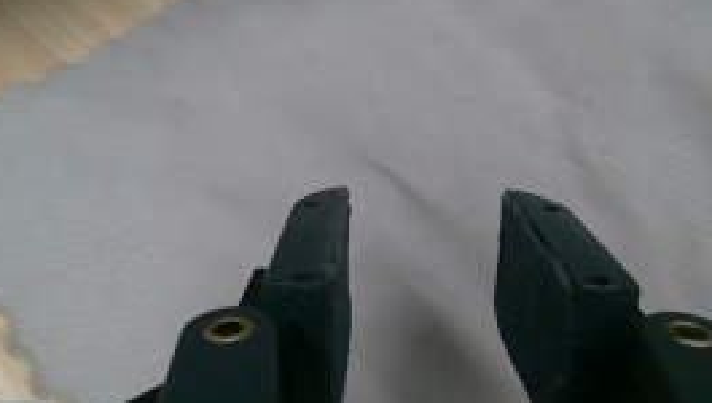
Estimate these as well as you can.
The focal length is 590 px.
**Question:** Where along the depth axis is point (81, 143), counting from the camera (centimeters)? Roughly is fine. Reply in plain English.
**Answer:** The camera sees point (81, 143) at a depth of 17 cm.

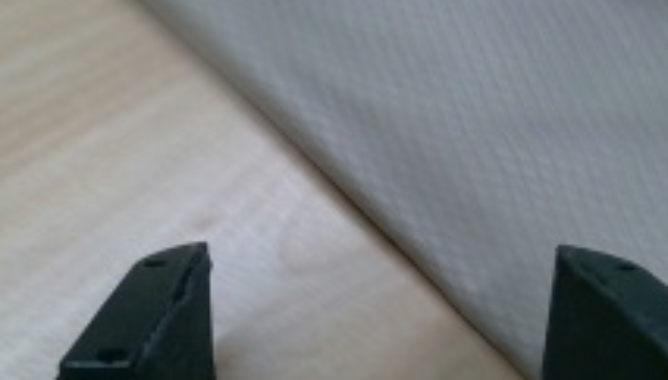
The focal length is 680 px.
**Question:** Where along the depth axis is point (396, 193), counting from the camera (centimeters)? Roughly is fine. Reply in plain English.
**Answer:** The camera sees point (396, 193) at a depth of 13 cm.

